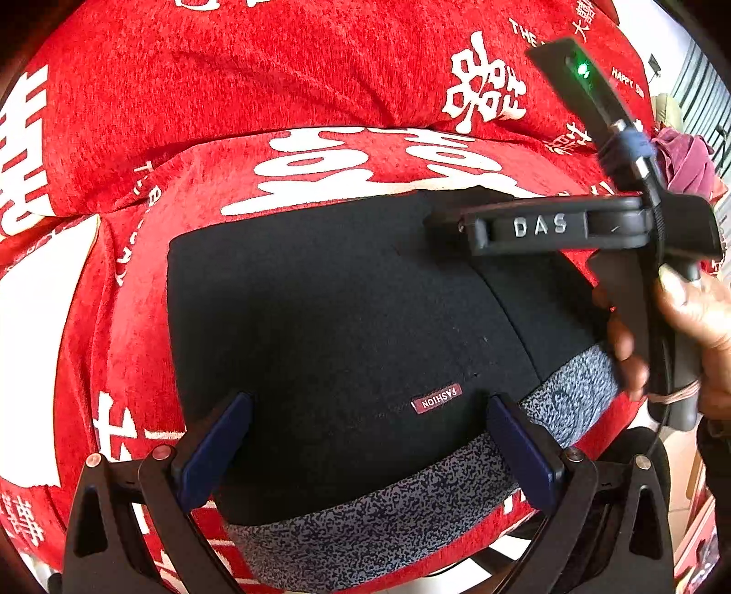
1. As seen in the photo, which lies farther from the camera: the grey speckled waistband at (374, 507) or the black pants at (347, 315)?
the black pants
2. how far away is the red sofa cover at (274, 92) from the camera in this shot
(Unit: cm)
27.3 cm
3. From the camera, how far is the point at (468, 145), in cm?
39.1 cm
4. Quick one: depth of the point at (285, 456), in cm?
9.4 cm
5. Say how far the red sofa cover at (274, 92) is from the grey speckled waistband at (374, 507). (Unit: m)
0.423 m
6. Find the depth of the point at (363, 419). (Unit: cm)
10.4 cm
